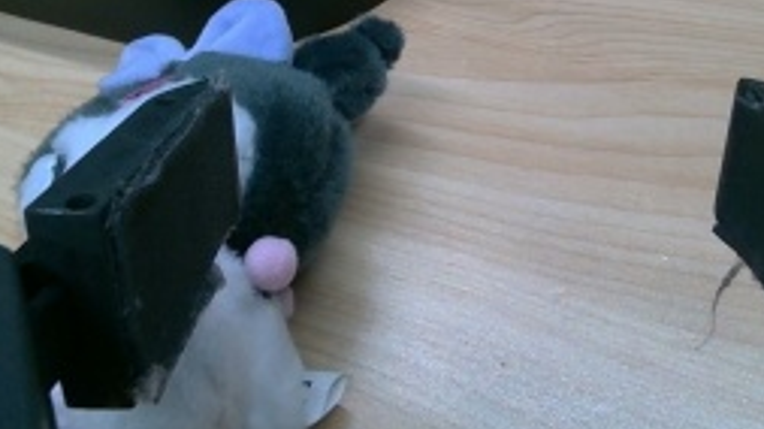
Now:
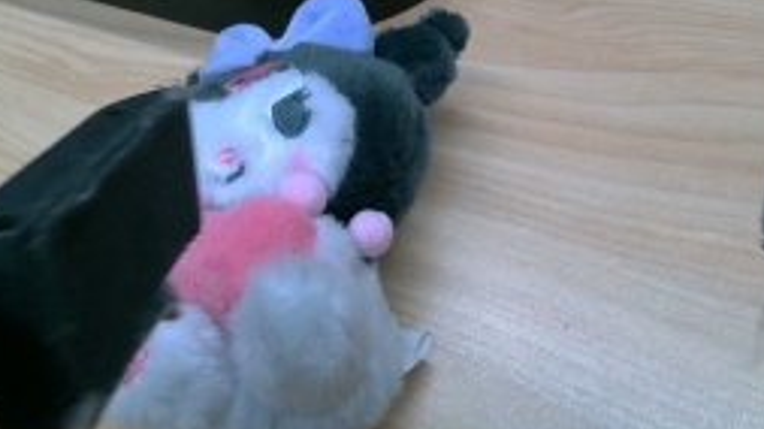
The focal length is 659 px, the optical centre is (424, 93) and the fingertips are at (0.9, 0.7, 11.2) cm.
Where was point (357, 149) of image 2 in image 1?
[257, 168]
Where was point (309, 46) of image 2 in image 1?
[213, 55]
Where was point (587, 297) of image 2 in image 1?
[528, 330]
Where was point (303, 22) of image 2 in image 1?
[215, 31]
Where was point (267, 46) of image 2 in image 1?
[175, 57]
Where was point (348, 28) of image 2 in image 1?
[264, 36]
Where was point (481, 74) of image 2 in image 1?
[424, 87]
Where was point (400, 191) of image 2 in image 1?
[310, 215]
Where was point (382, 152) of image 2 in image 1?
[285, 171]
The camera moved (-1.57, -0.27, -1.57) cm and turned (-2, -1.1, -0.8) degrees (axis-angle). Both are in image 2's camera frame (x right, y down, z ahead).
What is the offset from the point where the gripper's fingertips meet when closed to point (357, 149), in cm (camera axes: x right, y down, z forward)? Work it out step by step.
Same point in image 1: (257, 168)
Lens distortion: small
Corrected for the turn = (257, 168) rotated by (2, 1.1, 0.8) degrees = (270, 142)
Disparity in x = 270 - 357 = -87 px
Pixels from centre = 270 - 424 = -154 px
Depth = (focal length * move right - pixels from centre * move ahead) / disparity = (659 * (-1.57) - (-154) * (-1.57)) / (-87) = (-1034.63 - 241.78) / (-87) = -1276.41 / (-87) = 14.7 cm
Right of the camera = (x - centre x) * depth / focal length = (357 - 424) * 14.7 / 659 = -1.5 cm
Down from the camera = (y - centre y) * depth / focal length = (149 - 93) * 14.7 / 659 = 1.2 cm
Offset = (right, down, depth) - fingertips = (-1.5, 1.2, 14.7) - (0.9, 0.7, 11.2) = (-2.4, 0.5, 3.5) cm
Between the fingers? no
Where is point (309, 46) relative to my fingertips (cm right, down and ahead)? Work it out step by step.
Same point in image 1: (213, 55)
Lens distortion: small
Corrected for the turn = (213, 55) rotated by (2, 1.1, 0.8) degrees = (227, 29)
Disparity in x = 227 - 309 = -82 px
Pixels from centre = 227 - 424 = -197 px
Depth = (focal length * move right - pixels from centre * move ahead) / disparity = (659 * (-1.57) - (-197) * (-1.57)) / (-82) = (-1034.63 - 309.29) / (-82) = -1343.92 / (-82) = 16.4 cm
Right of the camera = (x - centre x) * depth / focal length = (309 - 424) * 16.4 / 659 = -2.9 cm
Down from the camera = (y - centre y) * depth / focal length = (46 - 93) * 16.4 / 659 = -1.2 cm
Offset = (right, down, depth) - fingertips = (-2.9, -1.2, 16.4) - (0.9, 0.7, 11.2) = (-3.8, -1.9, 5.2) cm
Between the fingers? no
